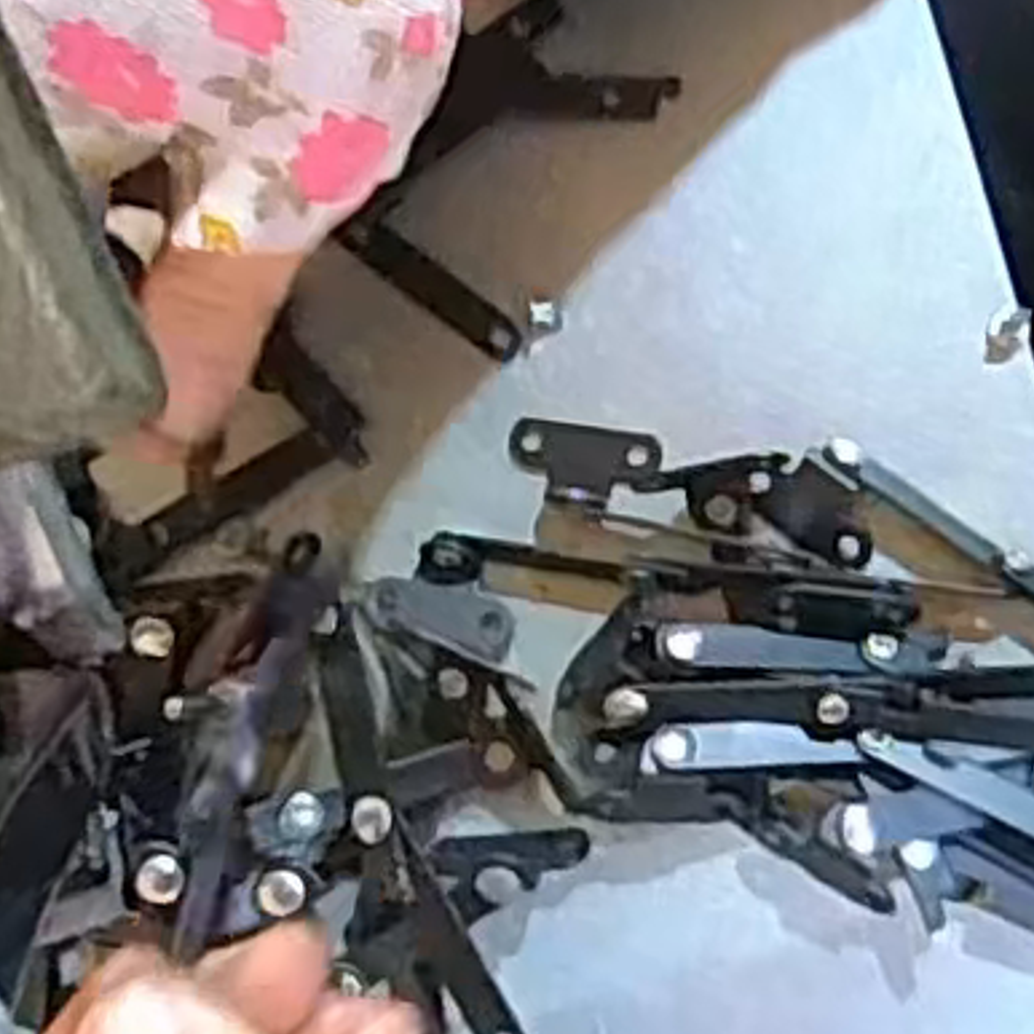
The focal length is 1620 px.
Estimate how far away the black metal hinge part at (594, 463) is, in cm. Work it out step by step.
Edge pixels: (509, 454), (663, 478)
Real size ≈ 3.0 cm
Size in pixels = √((663 - 509)² + (478 - 454)²) = 156 px
Depth = focal length · real size / size in pixels = 1620 · 3.0 / 156 = 31.2 cm
